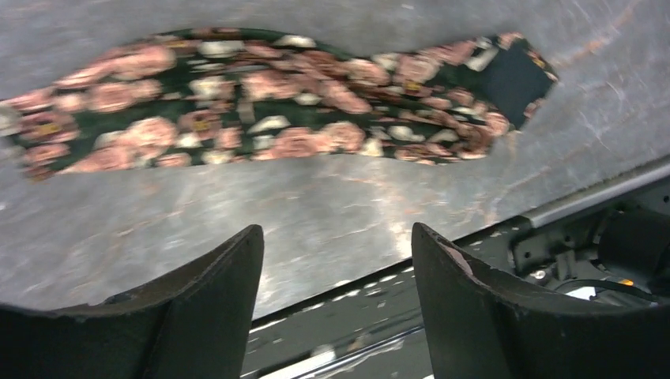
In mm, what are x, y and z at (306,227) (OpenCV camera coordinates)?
(-27, 30, 280)

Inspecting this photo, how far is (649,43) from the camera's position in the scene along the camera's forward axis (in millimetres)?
285

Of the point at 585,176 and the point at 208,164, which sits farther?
the point at 585,176

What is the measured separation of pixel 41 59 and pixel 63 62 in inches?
0.52

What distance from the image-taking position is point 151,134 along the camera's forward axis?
0.24 meters

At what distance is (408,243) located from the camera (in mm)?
295

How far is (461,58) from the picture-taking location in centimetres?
26.1

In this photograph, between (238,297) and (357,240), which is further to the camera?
(357,240)

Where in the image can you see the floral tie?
(276, 118)

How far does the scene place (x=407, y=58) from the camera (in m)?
0.26

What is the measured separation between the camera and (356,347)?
30.9cm

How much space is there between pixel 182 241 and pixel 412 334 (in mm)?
215

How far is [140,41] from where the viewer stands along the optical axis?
0.773 ft

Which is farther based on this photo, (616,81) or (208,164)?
(616,81)

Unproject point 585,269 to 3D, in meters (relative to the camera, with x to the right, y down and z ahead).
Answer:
(0.229, 0.074, 0.316)

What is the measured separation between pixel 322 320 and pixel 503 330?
0.26 meters

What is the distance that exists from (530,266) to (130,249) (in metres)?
0.34

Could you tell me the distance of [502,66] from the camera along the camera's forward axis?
0.27 metres
